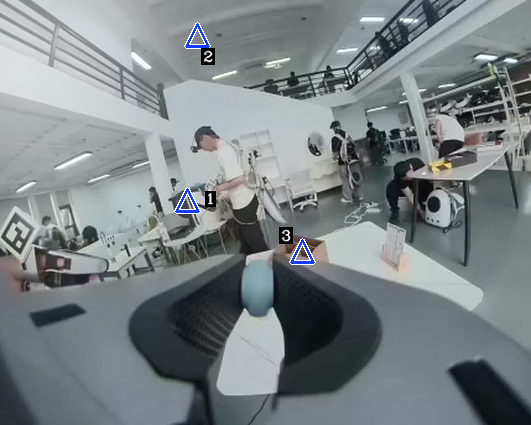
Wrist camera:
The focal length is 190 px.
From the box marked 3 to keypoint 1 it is 9.5 ft.
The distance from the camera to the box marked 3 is 2.5 ft.
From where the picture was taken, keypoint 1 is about 10.5 ft away.
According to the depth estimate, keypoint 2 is 13.5 ft from the camera.
